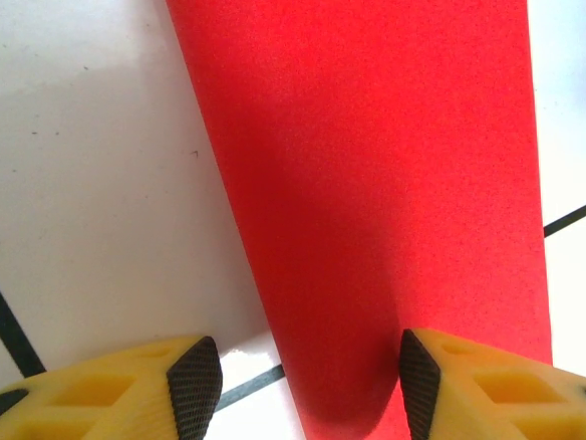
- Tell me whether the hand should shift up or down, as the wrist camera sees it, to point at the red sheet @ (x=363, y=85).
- Up.
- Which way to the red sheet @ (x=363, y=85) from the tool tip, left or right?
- Right.
